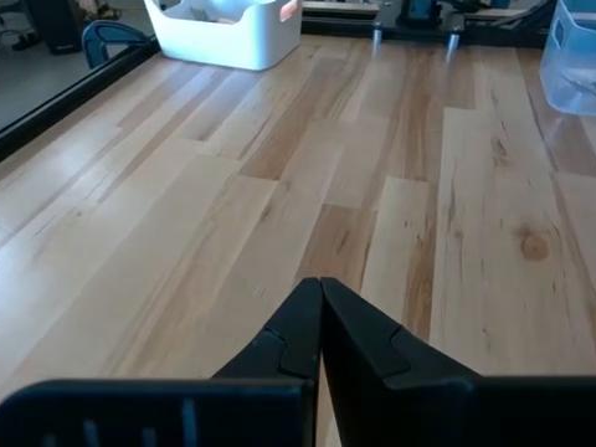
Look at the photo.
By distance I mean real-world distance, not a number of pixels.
Q: How far from the point at column 329, row 215 is the point at column 176, row 138? No need to be exact.
A: Looks like 0.19 metres.
Q: Order the point at column 568, row 234 and the point at column 373, row 178 by distance to the camera: which is closest?
A: Closer: the point at column 568, row 234
Q: distance the point at column 323, row 296 and the point at column 373, row 178
No need to be exact.
A: Best guess: 0.27 metres.
Q: What's the range from the camera to the point at column 329, row 215? No need to be exact.
A: About 0.32 metres.
